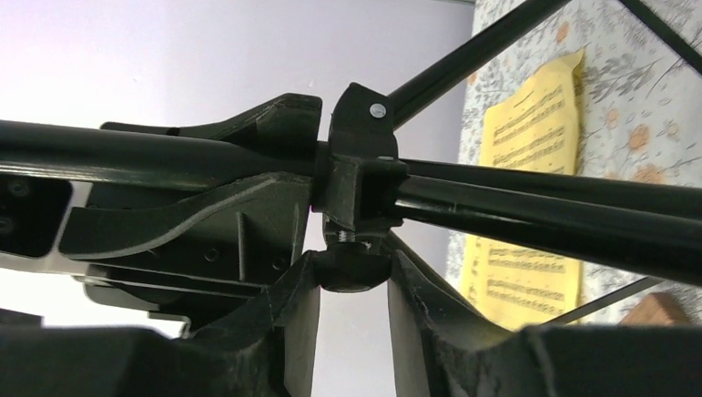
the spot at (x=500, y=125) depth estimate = 54 cm.
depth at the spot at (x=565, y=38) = 41 cm.
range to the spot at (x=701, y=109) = 26 cm.
